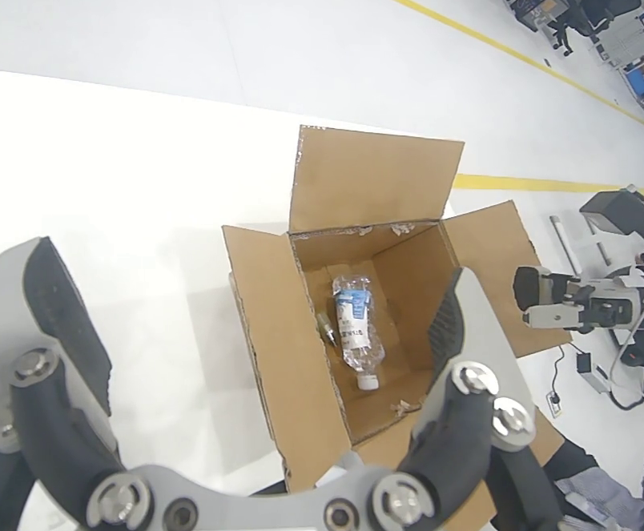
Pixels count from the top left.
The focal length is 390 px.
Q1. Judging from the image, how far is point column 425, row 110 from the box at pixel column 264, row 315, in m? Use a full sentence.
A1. The Euclidean distance from point column 425, row 110 to the box at pixel column 264, row 315 measures 2.51 meters.

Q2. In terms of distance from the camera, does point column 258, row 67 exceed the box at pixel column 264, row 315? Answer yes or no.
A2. Yes.

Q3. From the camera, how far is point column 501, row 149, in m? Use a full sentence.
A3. From the viewpoint of this photo, point column 501, row 149 is 3.04 meters away.

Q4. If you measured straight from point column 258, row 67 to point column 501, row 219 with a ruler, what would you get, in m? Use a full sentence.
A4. The Euclidean distance from point column 258, row 67 to point column 501, row 219 measures 1.45 meters.

